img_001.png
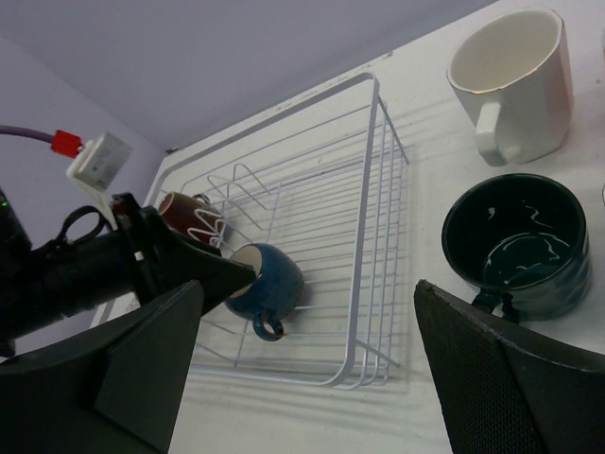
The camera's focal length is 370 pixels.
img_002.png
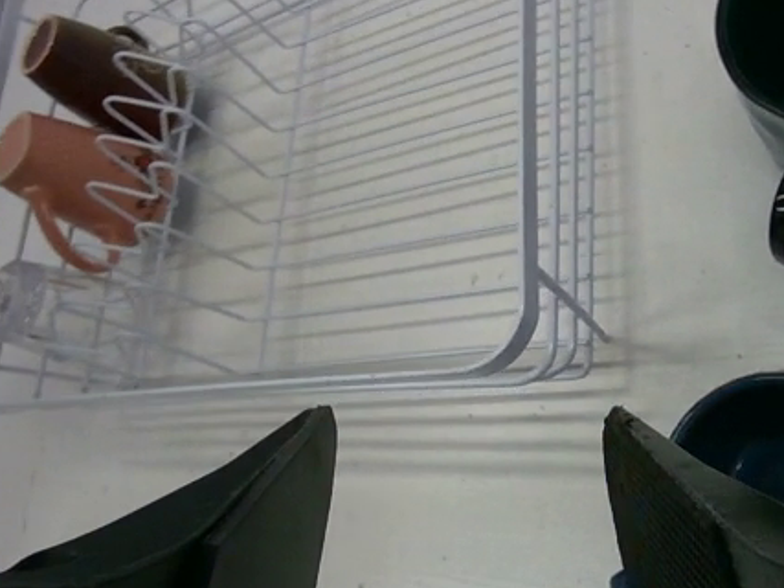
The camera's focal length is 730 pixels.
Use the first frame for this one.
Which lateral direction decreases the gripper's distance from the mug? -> right
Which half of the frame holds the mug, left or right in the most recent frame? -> left
